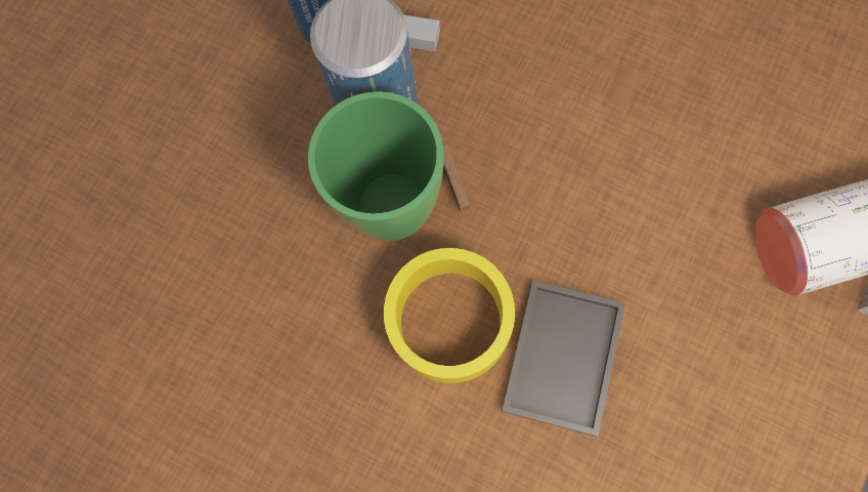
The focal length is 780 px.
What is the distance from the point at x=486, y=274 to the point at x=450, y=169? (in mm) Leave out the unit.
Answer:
100
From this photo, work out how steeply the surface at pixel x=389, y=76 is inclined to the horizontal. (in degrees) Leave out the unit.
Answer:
90
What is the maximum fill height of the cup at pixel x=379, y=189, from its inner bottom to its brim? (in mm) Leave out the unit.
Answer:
111
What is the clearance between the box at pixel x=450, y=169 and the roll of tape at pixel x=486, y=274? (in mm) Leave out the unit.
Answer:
41
